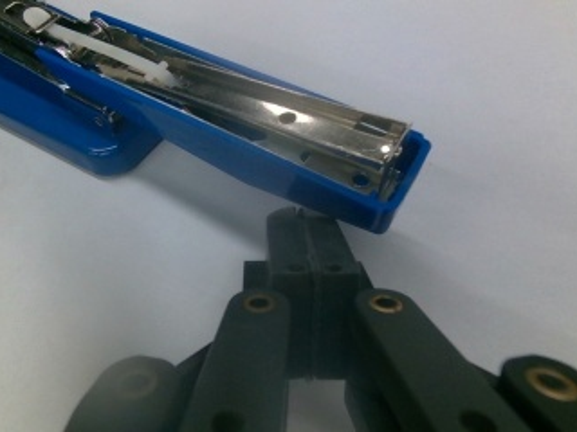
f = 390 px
Where along the depth axis is pixel (x=64, y=299), counting from the camera? I need it in cm. Format: JSON
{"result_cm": 10.6}
Where along the depth axis is pixel (x=549, y=24), counting from the camera? I need it in cm. Format: JSON
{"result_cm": 17.4}
Where along the depth axis is pixel (x=397, y=180), counting from the camera? I need it in cm. Format: JSON
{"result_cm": 9.1}
Where along the depth axis is pixel (x=114, y=305), counting from the camera? I need it in cm. Format: JSON
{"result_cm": 10.5}
Where along the depth axis is pixel (x=363, y=251), counting from the camera? I need it in cm. Format: JSON
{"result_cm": 11.6}
Where along the depth axis is pixel (x=36, y=107), counting from the camera? I need it in cm. Format: JSON
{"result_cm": 12.8}
Give the 3D distance separating pixel (x=363, y=251) and pixel (x=309, y=342). I need it in cm. Format: JSON
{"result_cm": 4.7}
